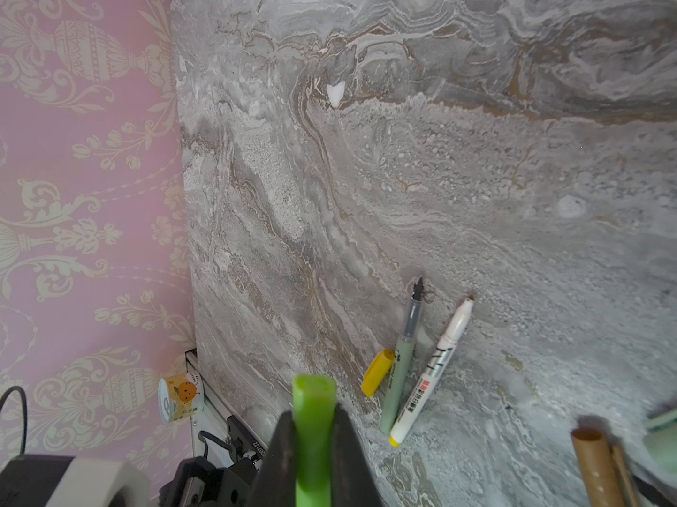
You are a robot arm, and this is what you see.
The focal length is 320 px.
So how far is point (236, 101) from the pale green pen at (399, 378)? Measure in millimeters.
332
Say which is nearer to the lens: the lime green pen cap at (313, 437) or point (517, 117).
lime green pen cap at (313, 437)
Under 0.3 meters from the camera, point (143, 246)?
no
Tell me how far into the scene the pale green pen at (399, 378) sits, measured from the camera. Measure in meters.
0.232
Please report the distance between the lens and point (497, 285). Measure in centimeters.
18.6
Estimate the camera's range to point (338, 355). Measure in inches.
11.5
